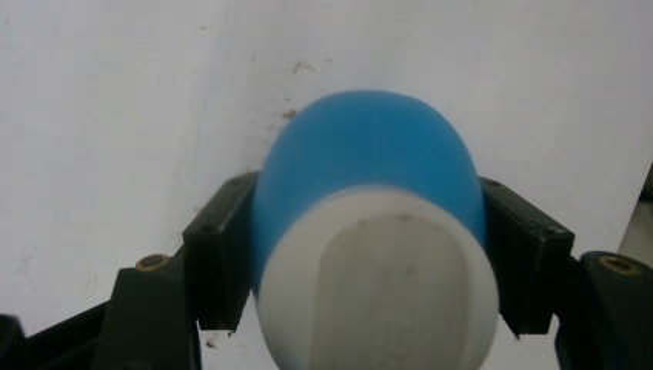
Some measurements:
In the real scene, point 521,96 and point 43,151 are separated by 33.6 centimetres, point to point.
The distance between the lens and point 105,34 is 22.9 centimetres.
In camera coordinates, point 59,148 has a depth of 24.0 centimetres.
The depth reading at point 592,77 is 21.5 centimetres.
